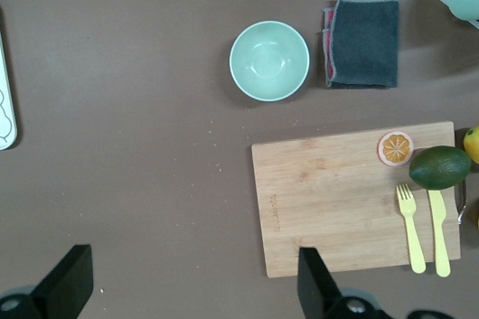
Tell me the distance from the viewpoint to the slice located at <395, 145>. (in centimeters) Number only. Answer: 56.6
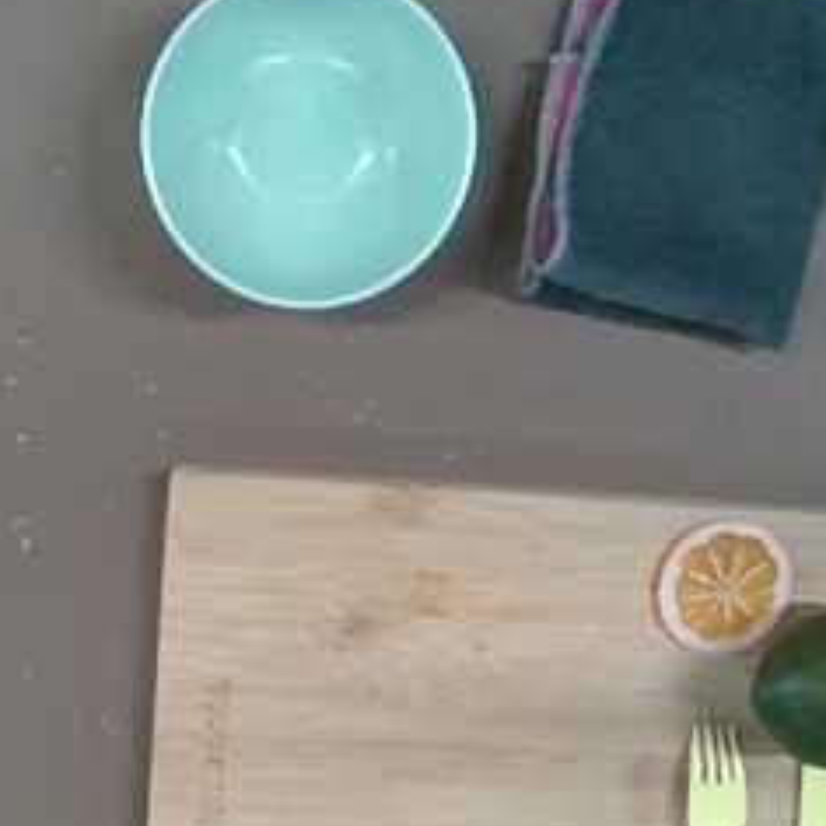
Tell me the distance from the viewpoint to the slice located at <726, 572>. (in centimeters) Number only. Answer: 56.2
